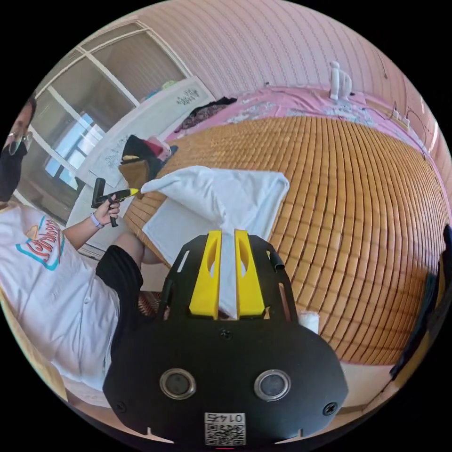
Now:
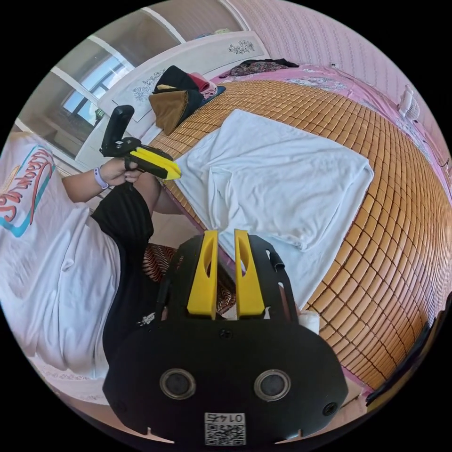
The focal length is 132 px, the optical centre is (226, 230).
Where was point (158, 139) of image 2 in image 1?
[134, 203]
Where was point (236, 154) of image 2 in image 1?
[186, 209]
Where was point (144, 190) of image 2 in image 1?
[130, 250]
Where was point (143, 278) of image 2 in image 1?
[138, 315]
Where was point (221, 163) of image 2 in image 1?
[177, 219]
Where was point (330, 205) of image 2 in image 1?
[251, 227]
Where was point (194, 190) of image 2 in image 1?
[163, 243]
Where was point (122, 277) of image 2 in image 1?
[122, 313]
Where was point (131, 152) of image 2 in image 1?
moved
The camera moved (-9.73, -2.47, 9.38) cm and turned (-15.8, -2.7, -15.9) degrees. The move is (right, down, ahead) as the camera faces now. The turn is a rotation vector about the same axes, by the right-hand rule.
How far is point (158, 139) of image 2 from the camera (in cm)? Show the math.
In image 1: (134, 203)
Lens distortion: too large to triangulate
Estimated depth ≈ 53.2 cm
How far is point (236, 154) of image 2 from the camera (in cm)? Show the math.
In image 1: (186, 209)
Lens distortion: too large to triangulate
Estimated depth ≈ 29.2 cm
